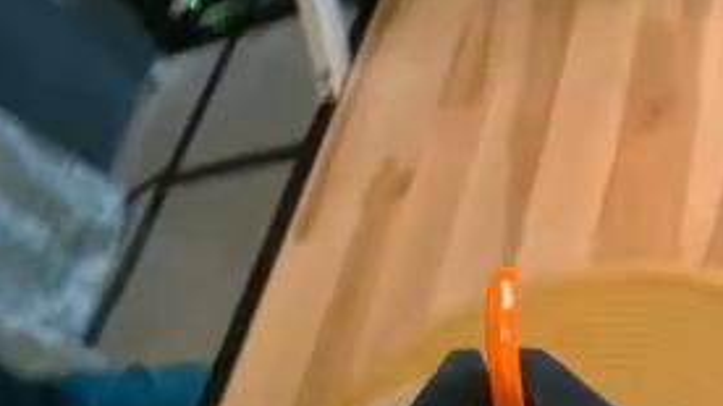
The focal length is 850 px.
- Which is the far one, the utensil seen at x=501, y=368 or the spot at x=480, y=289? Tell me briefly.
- That would be the spot at x=480, y=289.
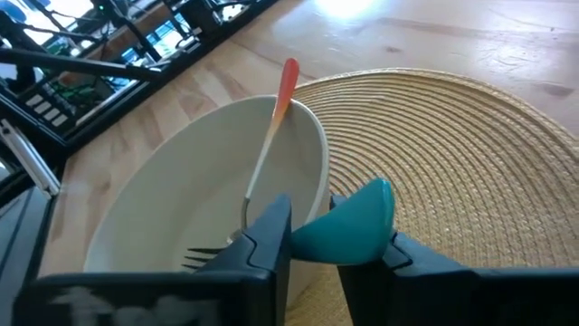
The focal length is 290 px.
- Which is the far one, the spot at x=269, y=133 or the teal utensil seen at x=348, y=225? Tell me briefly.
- That would be the spot at x=269, y=133.
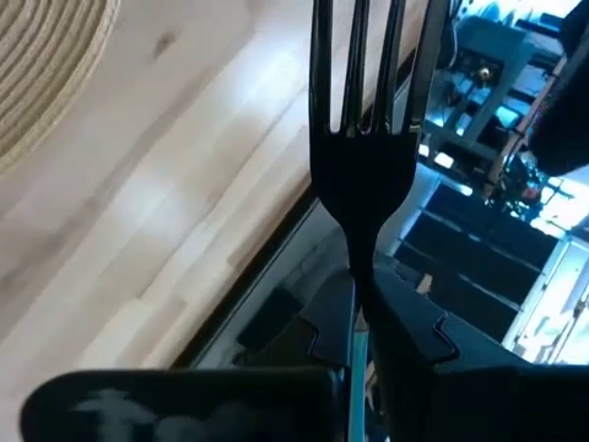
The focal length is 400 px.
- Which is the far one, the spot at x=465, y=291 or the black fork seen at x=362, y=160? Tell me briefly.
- That would be the spot at x=465, y=291.
